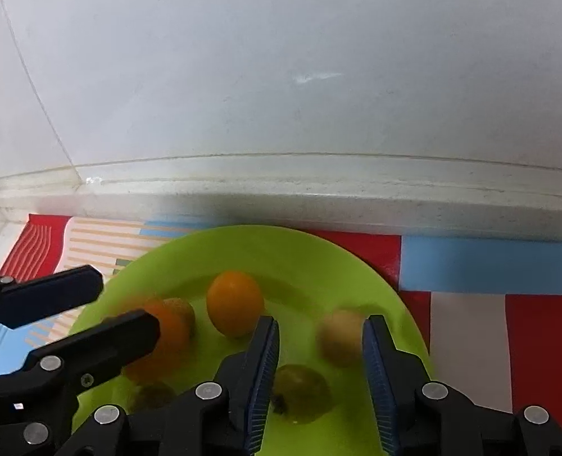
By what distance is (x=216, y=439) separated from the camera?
0.210 ft

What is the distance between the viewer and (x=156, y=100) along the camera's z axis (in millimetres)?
188

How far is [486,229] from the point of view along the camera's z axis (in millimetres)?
159

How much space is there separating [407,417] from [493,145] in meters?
0.135

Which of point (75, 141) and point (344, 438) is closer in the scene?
point (344, 438)

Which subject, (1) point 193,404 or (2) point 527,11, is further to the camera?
(2) point 527,11

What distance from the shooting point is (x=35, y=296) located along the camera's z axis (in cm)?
10.9

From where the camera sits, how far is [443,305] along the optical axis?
159 millimetres

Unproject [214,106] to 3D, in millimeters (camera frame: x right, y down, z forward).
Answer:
(-37, -66, 180)

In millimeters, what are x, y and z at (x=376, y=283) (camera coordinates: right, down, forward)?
(46, 27, 162)

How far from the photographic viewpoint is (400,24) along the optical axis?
0.391 ft

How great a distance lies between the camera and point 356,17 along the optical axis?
12.3 cm

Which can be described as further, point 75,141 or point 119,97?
point 75,141

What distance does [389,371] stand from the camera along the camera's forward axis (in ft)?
0.259

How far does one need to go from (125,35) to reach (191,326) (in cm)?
16.3

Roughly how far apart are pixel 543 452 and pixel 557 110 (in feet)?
0.472

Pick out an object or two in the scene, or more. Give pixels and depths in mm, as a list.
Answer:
- tan round fruit (339,337): 143 mm
